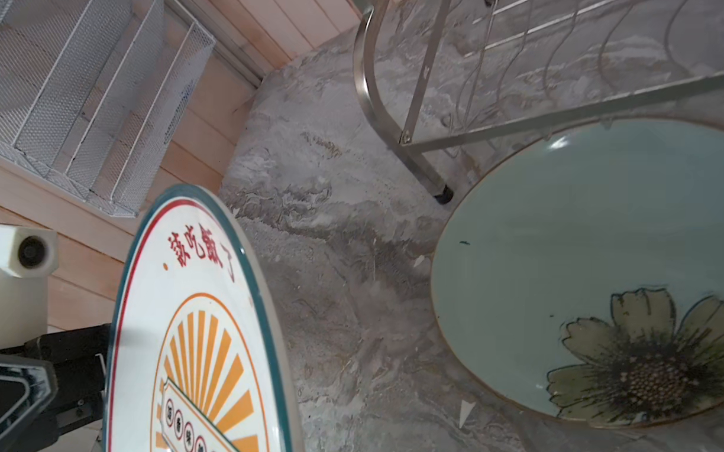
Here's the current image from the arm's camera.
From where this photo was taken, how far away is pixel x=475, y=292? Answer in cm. 32.9
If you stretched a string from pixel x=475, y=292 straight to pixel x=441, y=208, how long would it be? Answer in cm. 10.0
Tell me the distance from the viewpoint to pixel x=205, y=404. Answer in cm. 14.7
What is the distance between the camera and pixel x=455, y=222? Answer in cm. 36.1
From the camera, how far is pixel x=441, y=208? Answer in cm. 40.3
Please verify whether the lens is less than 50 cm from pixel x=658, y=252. yes
